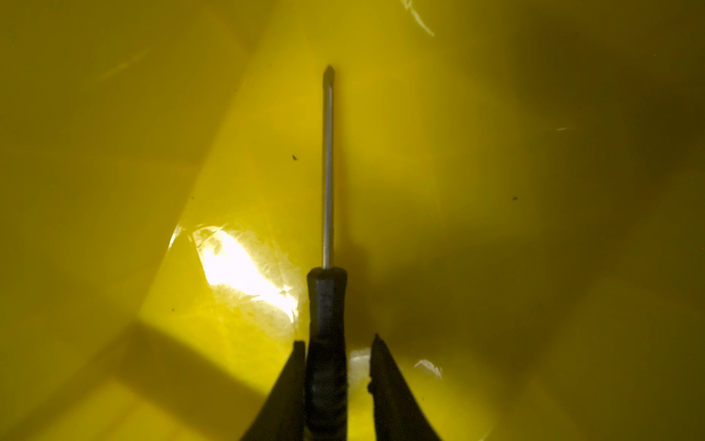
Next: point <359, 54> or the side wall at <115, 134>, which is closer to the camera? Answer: side wall at <115, 134>
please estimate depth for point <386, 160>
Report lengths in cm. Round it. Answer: 10
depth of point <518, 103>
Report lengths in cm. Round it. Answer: 10
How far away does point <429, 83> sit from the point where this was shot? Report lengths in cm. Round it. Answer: 10
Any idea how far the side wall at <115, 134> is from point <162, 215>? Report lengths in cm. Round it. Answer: 4
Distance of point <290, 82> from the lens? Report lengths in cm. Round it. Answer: 10
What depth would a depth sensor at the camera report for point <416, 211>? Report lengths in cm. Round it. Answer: 11
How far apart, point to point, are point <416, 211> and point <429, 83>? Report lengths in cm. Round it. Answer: 5
